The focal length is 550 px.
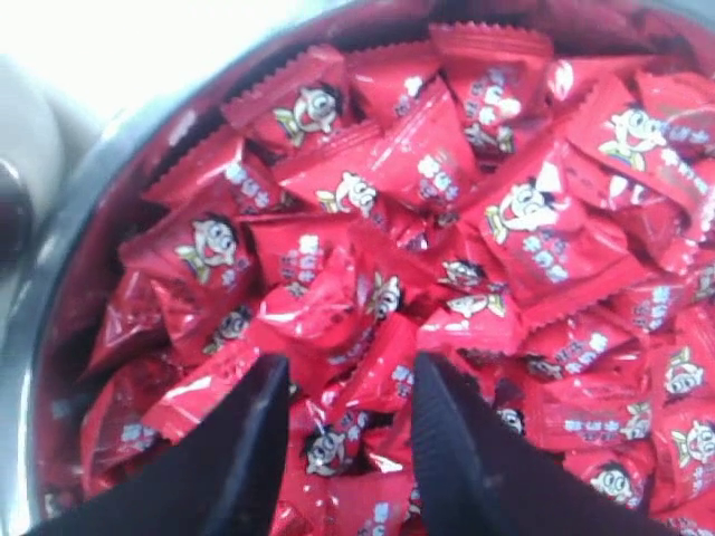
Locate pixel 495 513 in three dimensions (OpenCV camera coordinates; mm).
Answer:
(16, 31, 64)

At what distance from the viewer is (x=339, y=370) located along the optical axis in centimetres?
13.7

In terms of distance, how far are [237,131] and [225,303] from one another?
1.65 inches

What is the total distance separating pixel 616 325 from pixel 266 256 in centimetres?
9.6

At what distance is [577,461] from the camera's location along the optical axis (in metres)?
0.162

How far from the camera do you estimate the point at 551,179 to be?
12.9 cm

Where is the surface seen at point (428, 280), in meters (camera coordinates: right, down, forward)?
(0.019, 0.010, 0.144)

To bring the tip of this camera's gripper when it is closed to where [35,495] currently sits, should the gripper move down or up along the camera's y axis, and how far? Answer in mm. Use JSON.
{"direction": "down", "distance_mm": 25}

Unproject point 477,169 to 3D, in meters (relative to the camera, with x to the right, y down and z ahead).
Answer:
(0.032, -0.019, 0.142)

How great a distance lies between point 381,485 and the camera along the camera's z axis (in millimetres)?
145

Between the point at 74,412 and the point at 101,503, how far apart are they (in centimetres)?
8.3

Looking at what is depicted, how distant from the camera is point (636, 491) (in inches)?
6.46

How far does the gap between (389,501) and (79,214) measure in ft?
0.340

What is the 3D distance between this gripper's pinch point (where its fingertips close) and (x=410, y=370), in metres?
0.020

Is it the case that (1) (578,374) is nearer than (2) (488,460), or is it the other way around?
(2) (488,460)

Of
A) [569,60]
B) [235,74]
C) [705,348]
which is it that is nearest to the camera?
[235,74]

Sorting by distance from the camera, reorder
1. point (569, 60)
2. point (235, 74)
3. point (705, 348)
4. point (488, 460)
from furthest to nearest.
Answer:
point (705, 348)
point (569, 60)
point (235, 74)
point (488, 460)

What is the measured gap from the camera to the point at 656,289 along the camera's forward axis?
0.151 m

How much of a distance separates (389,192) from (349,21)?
0.137 ft

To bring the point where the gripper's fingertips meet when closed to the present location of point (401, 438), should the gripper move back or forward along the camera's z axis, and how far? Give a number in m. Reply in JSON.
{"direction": "forward", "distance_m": 0.026}

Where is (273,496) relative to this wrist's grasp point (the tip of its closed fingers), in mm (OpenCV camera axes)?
(-14, 13, -21)

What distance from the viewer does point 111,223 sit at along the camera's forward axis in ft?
0.403

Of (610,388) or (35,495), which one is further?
(610,388)

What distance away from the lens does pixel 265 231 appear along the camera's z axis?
0.436 ft

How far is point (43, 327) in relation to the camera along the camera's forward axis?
12.0 centimetres

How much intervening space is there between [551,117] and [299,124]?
2.45 inches
